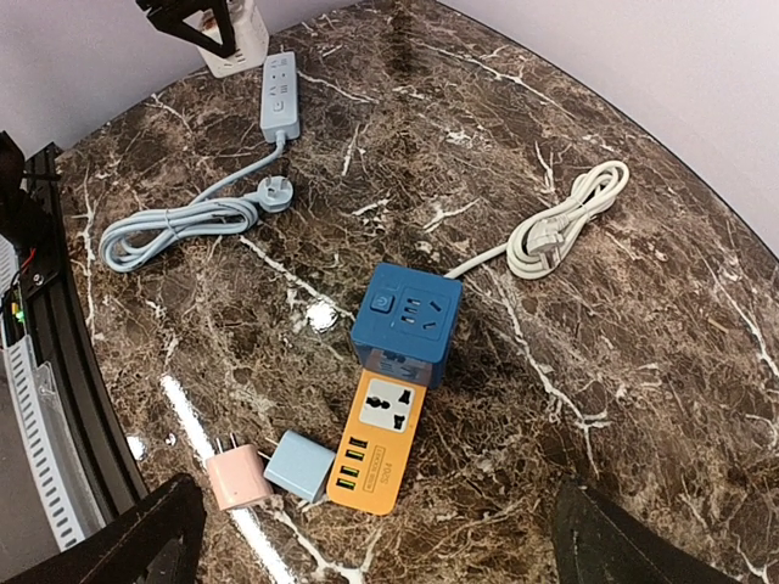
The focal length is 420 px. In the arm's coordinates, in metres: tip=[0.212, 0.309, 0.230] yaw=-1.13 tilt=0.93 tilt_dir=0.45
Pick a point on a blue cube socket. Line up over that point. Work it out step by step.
Blue cube socket: at (407, 316)
Going straight down, the gripper lands at: (387, 498)
Gap right in the picture ~ 0.015 m
Gap up in the picture ~ 0.109 m
Picture right, in the arm's axes = (cos(yaw), sin(yaw)) = (cos(-1.13), sin(-1.13)) = (0.427, -0.904)
Picture up, in the arm's axes = (-sin(yaw), cos(yaw)) = (0.904, 0.427)
Move = gap right * picture right + gap up * picture up = 0.015 * (0.427, -0.904) + 0.109 * (0.904, 0.427) = (0.105, 0.033) m
Goal = tip + move = (0.212, 0.309) + (0.105, 0.033) = (0.317, 0.342) m
Length of the move = sqrt(0.105**2 + 0.033**2) = 0.110 m
Lined up to begin with (within 0.02 m)? 0.110 >= 0.02, so no
